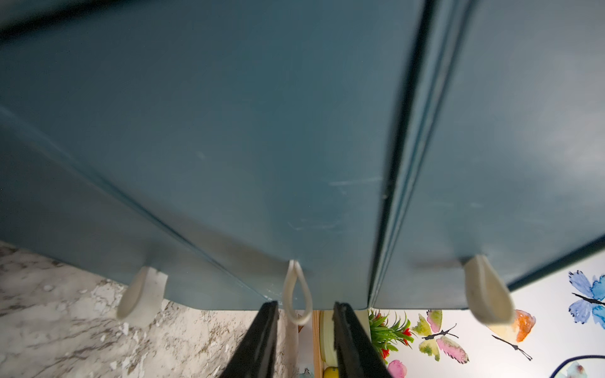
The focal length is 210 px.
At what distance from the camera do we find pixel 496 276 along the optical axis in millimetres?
75

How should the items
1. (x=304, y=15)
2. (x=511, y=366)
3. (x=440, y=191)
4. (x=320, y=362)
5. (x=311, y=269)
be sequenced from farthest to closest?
(x=511, y=366) > (x=320, y=362) > (x=311, y=269) > (x=440, y=191) > (x=304, y=15)

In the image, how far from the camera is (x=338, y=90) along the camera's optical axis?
3.5cm

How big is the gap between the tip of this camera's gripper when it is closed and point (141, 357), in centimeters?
12.6

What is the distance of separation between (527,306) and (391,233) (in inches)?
27.57

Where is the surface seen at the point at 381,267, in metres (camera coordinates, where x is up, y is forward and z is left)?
(-0.030, 0.091, -0.033)

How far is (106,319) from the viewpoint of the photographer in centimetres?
11.9

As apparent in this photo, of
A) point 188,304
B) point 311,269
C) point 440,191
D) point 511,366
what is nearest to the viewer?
point 440,191

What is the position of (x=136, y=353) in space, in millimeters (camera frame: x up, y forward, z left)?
(-96, 135, 108)

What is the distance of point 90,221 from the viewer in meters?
0.07

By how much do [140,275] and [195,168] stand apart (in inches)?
3.30

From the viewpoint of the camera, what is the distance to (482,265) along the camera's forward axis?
7.8cm

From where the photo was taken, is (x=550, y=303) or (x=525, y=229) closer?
(x=525, y=229)

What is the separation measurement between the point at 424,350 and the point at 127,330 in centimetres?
62.5

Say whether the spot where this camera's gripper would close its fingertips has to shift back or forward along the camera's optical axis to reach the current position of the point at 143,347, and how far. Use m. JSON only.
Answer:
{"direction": "forward", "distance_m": 0.045}

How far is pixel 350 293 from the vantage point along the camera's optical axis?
0.13 m

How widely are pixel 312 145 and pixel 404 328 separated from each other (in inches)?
18.74

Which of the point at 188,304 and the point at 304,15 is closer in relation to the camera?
the point at 304,15

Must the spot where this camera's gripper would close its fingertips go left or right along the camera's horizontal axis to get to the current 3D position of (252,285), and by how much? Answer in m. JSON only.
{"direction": "left", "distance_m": 0.030}

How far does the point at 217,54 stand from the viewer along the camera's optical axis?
32 millimetres

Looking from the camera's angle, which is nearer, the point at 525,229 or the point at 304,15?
the point at 304,15

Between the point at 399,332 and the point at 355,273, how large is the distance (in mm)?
402

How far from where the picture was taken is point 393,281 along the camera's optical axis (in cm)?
10.5

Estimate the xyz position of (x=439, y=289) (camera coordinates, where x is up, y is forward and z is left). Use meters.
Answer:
(-0.048, 0.114, -0.072)

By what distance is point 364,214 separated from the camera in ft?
0.20

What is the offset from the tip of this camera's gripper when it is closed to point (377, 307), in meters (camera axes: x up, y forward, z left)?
(-0.026, 0.056, -0.052)

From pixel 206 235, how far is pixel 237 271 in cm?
3.5
